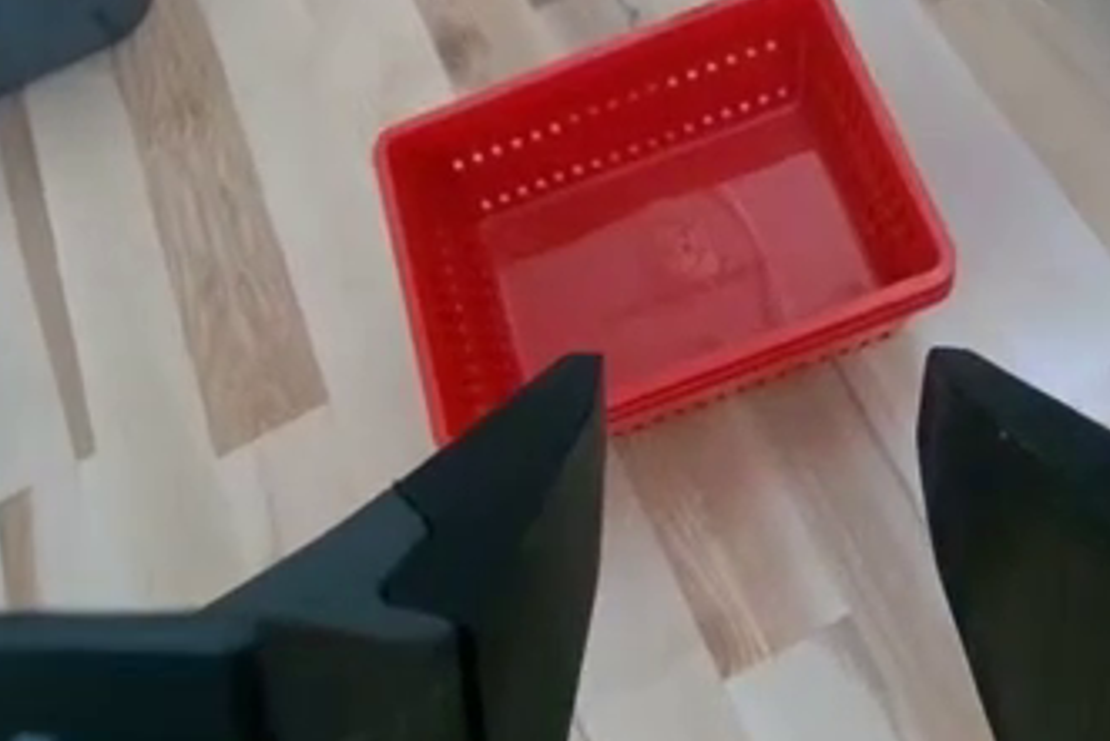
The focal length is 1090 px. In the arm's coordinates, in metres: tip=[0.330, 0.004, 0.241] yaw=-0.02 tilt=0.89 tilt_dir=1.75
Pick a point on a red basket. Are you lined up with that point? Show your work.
Red basket: pixel (658, 206)
Going straight down, the gripper lands at: (897, 671)
Gap right in the image ≈ -0.067 m
Gap up in the image ≈ 0.156 m
Image right, in the arm's axes = (cos(yaw), sin(yaw)) = (cos(-0.02), sin(-0.02)) = (1.000, -0.020)
Image up, in the arm's axes = (-sin(yaw), cos(yaw)) = (0.020, 1.000)
Move = gap right × image right + gap up × image up = -0.067 × (1.000, -0.020) + 0.156 × (0.020, 1.000) = (-0.064, 0.157) m
New position = tip + move = (0.330, 0.004) + (-0.064, 0.157) = (0.266, 0.161) m
Distance to move = √((-0.064)² + 0.157²) = 0.170 m
Lined up (within 0.02 m)? 0.170 ≥ 0.02, so no
